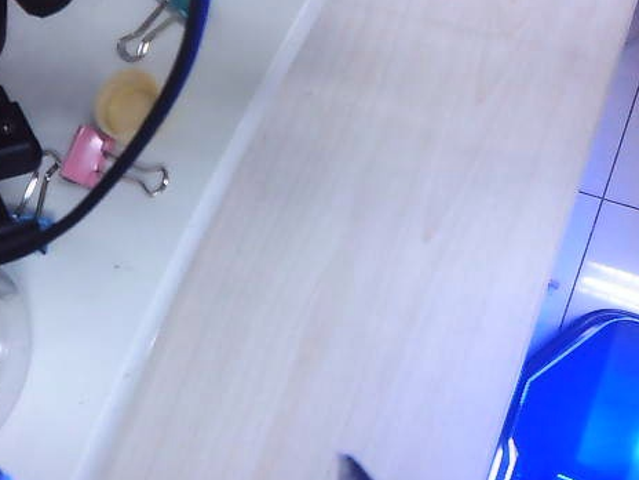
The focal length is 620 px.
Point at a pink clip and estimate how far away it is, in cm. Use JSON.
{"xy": [86, 162], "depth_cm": 28.6}
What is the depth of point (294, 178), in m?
0.329
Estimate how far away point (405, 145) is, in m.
0.321
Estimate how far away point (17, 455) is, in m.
0.268
